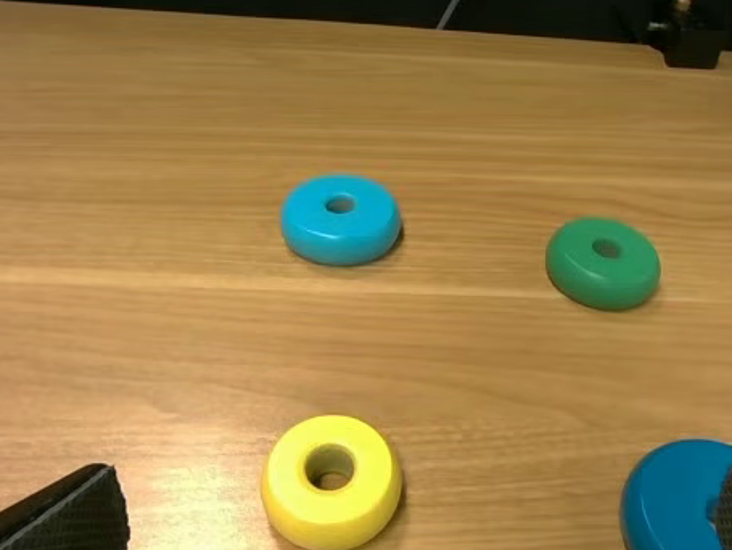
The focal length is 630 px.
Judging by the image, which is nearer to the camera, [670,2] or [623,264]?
[623,264]

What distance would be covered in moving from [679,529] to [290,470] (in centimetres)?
13.2

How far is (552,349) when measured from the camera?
0.285 metres

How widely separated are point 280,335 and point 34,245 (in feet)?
0.469

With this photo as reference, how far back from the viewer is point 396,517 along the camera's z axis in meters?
0.223

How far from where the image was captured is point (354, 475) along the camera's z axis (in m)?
0.213

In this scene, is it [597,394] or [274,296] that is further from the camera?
[274,296]

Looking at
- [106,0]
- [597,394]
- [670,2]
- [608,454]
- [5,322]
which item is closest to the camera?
[608,454]

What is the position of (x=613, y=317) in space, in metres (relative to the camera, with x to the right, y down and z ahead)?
(0.122, 0.021, 0.302)

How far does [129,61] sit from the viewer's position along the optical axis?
49.8cm

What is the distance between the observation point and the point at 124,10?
57.9 centimetres

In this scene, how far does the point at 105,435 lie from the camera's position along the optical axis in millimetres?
247

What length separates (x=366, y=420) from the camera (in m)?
0.254

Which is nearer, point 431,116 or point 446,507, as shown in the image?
point 446,507

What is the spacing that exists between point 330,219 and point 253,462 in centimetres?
13.1

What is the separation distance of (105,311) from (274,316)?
3.02 inches

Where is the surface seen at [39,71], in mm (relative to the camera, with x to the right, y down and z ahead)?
(-239, -150, 482)

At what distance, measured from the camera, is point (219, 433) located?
249 mm

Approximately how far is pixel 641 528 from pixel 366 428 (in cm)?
10.0

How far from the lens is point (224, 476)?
9.23 inches

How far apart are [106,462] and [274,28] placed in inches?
17.03

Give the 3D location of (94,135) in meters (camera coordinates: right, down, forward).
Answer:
(-0.172, -0.089, 0.415)

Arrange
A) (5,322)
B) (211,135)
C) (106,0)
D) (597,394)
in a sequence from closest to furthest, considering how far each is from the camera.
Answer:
(597,394) → (5,322) → (211,135) → (106,0)
